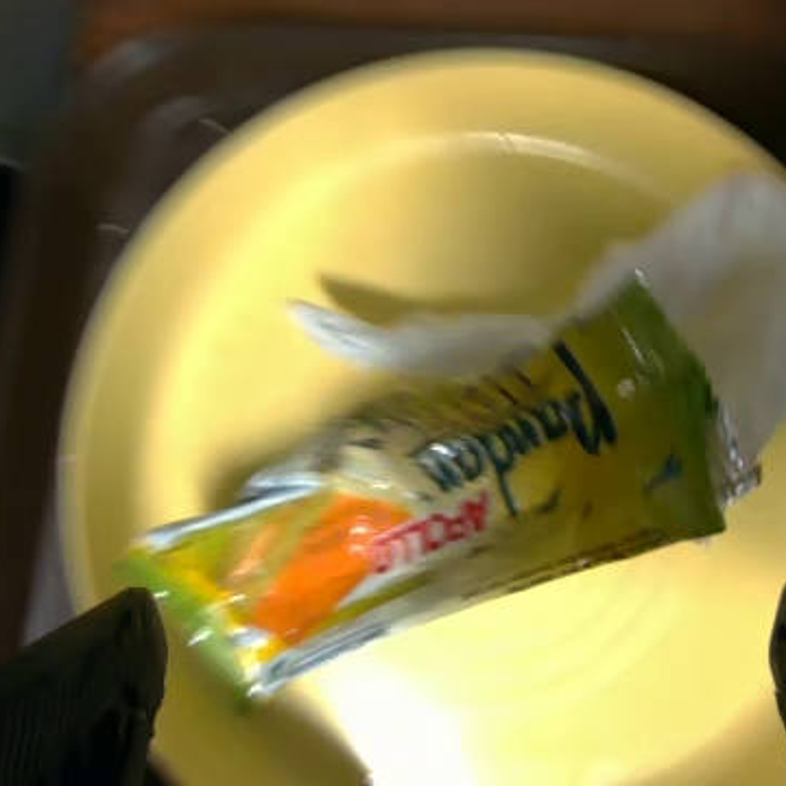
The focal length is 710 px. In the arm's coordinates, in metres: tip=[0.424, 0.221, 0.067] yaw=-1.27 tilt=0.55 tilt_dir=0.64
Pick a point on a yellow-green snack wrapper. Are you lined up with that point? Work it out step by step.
Yellow-green snack wrapper: pixel (496, 481)
Going straight down, the gripper lands at: (502, 586)
Error right in the image ≈ -0.001 m
Error up in the image ≈ 0.021 m
Image right, in the arm's axes = (cos(yaw), sin(yaw)) = (cos(-1.27), sin(-1.27)) = (0.296, -0.955)
Image up, in the arm's axes = (-sin(yaw), cos(yaw)) = (0.955, 0.296)
Move = error right × image right + error up × image up = -0.001 × (0.296, -0.955) + 0.021 × (0.955, 0.296) = (0.020, 0.007) m
Goal = tip + move = (0.424, 0.221) + (0.020, 0.007) = (0.444, 0.228) m
Distance to move = √(0.020² + 0.007²) = 0.021 m
Lined up (within 0.02 m)? 0.021 ≥ 0.02, so no
